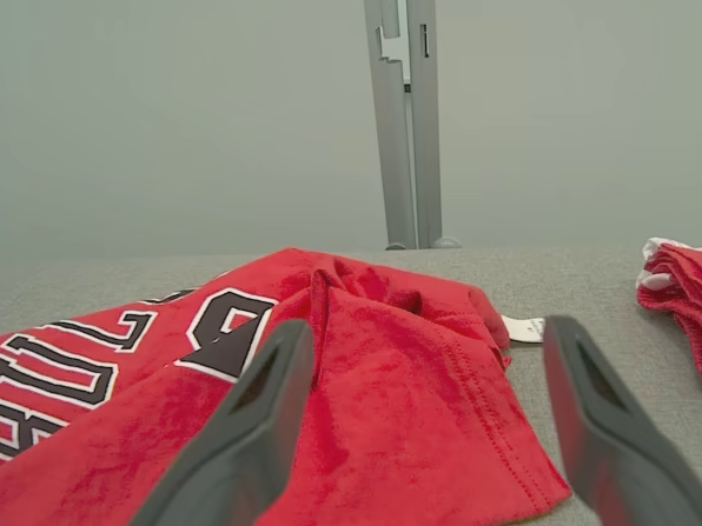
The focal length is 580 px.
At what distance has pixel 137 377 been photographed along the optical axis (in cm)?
27.7

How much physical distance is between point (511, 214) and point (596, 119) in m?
0.152

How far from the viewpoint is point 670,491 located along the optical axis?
6.6cm

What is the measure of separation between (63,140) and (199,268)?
43.7 centimetres

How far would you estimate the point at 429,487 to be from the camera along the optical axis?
225mm

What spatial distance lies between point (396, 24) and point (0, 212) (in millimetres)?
610

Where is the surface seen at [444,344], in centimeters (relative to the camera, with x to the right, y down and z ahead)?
(4.2, 3.7, 25.6)

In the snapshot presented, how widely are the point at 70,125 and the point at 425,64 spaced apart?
45.9 centimetres

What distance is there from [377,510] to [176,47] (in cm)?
64.1

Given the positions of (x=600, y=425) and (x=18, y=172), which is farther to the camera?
(x=18, y=172)

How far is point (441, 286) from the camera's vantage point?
28.8 cm

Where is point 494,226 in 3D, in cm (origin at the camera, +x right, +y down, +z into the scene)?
(18.7, -4.7, 75.1)

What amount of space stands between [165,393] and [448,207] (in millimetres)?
550

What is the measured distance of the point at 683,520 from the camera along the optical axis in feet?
0.206

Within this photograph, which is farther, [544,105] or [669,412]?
[544,105]

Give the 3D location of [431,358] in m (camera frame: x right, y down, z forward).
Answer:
(0.036, 0.043, 0.257)

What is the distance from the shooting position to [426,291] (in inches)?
11.12

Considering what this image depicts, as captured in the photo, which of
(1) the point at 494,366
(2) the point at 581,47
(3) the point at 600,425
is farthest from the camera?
(2) the point at 581,47

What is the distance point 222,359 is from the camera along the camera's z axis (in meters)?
0.273

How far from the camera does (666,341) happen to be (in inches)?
12.15

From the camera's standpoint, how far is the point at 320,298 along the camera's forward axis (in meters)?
0.294

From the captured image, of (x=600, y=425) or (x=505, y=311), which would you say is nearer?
(x=600, y=425)

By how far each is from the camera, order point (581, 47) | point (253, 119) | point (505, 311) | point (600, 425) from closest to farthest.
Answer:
point (600, 425) < point (505, 311) < point (581, 47) < point (253, 119)
